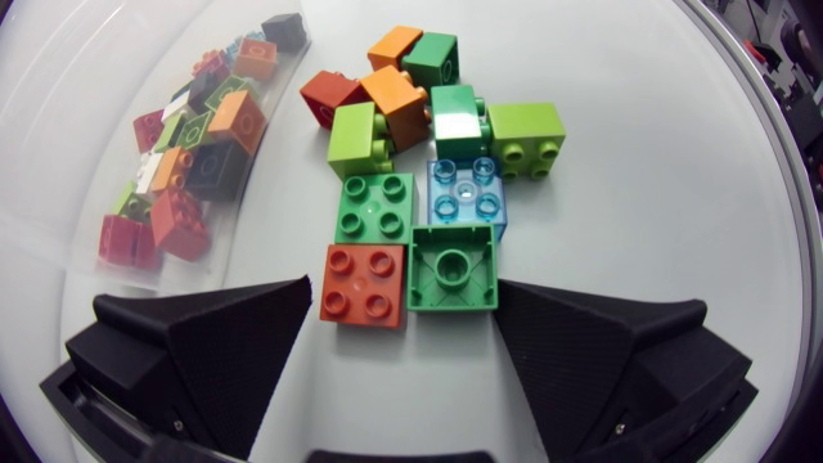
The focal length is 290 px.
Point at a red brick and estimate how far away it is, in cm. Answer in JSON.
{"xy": [364, 282], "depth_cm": 10.6}
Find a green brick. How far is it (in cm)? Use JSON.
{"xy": [452, 268], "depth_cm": 10.6}
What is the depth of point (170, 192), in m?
0.10
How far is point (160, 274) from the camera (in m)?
0.09
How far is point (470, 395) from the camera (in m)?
0.10
